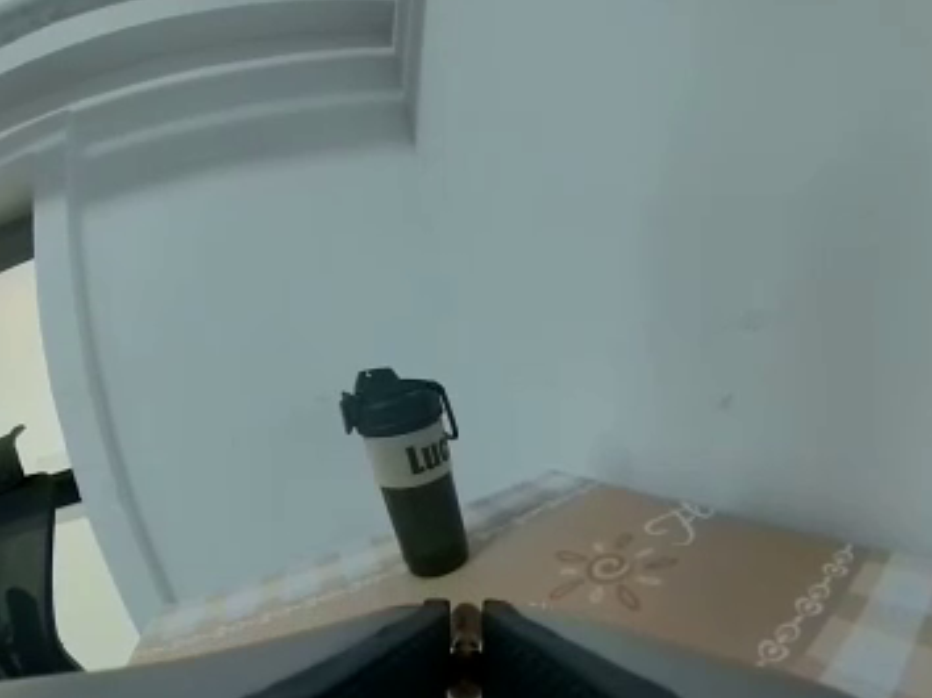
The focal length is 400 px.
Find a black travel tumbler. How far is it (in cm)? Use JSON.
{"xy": [409, 470], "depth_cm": 36.1}
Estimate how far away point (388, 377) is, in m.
0.380
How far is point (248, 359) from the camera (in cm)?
92.1
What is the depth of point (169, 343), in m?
0.855
